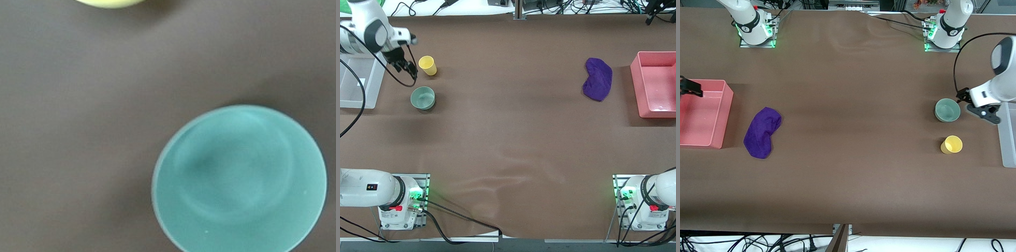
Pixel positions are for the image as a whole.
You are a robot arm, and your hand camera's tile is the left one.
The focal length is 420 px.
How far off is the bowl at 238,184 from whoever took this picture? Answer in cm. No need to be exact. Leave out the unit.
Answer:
32
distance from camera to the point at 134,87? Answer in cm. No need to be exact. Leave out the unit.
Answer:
30
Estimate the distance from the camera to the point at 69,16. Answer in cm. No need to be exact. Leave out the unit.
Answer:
29
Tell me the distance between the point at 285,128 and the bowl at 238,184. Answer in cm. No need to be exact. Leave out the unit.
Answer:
6
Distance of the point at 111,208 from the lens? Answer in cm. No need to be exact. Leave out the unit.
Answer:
33
